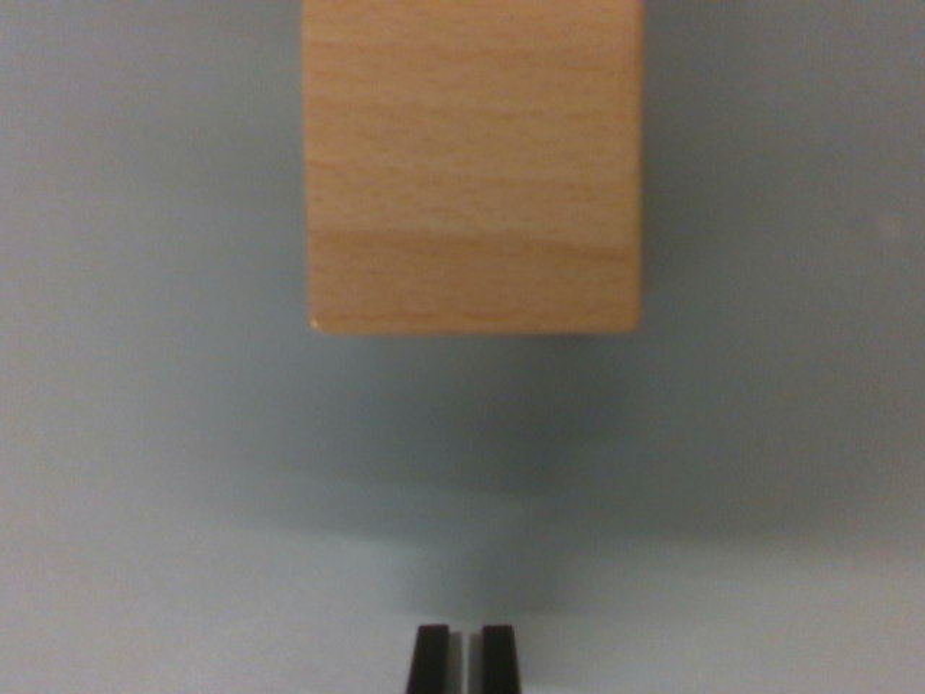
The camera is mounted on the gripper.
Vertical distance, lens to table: 15.9 centimeters
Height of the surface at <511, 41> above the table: 4.2 centimeters
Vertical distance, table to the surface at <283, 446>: 0.0 centimeters
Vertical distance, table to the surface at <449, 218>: 4.2 centimeters
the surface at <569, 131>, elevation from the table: 4.2 centimeters
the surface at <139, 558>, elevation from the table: 0.0 centimeters
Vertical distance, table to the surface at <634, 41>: 4.2 centimeters
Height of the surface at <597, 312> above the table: 4.2 centimeters
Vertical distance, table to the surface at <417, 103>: 4.2 centimeters
